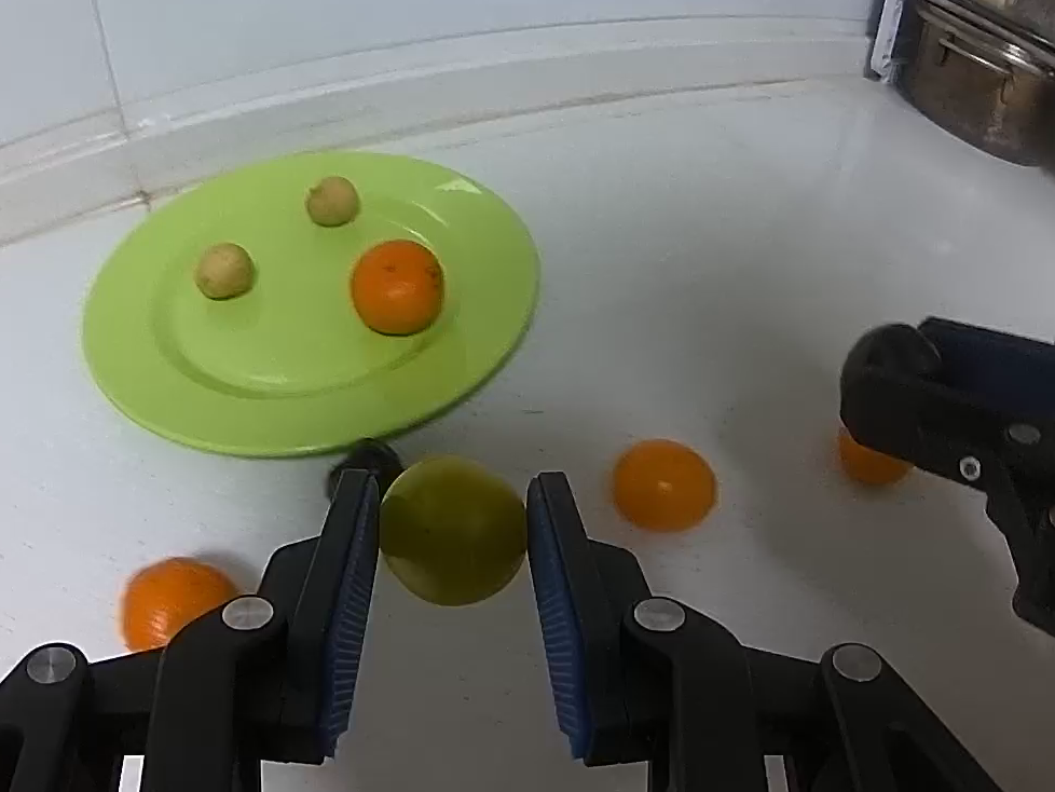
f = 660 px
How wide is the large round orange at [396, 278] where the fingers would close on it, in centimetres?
3.9 centimetres

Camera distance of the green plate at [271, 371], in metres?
0.275 metres

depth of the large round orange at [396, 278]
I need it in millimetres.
272 millimetres

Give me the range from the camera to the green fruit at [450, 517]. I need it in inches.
4.5 inches

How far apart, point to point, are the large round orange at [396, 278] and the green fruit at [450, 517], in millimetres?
168 millimetres

